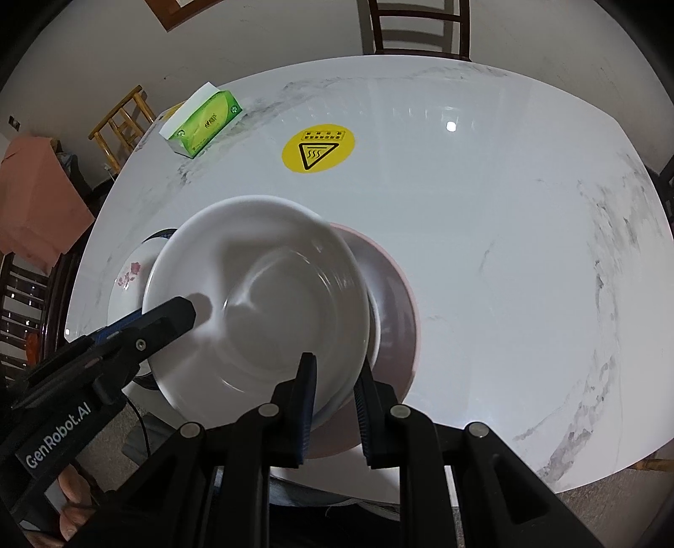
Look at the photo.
> depth check: the surface at (437, 382) beyond the surface at (208, 122)? Write 1 for yes and 0 for no.
0
> Distance of the surface at (390, 344) from the lens?
13.6 centimeters
> Which of the surface at (194, 326) or the surface at (509, 325) is the shorter distance from the camera?
the surface at (194, 326)
> Please compare the surface at (536, 220) and the surface at (373, 498) and say which is nearer to the camera.
the surface at (373, 498)
